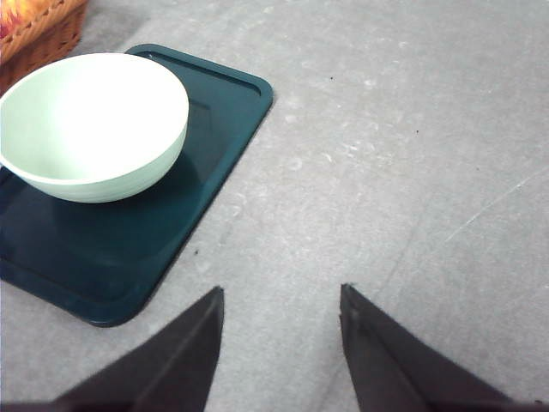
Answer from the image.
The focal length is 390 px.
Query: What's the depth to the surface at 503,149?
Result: 371 mm from the camera.
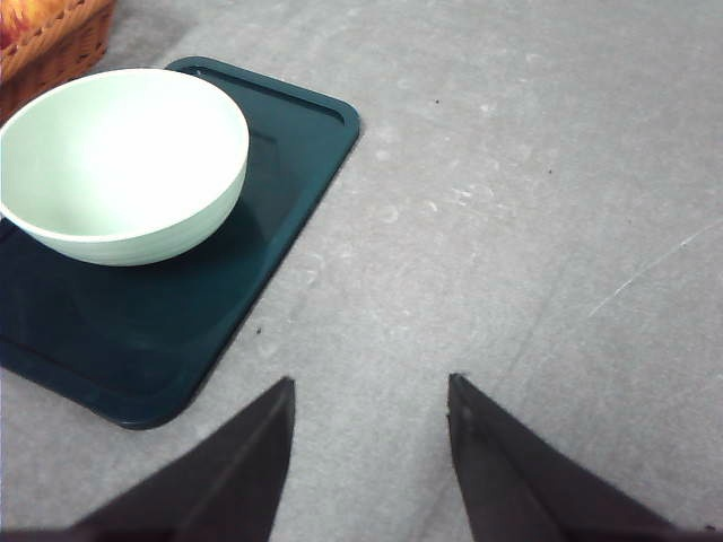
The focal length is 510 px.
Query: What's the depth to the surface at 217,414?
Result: 263 mm from the camera.
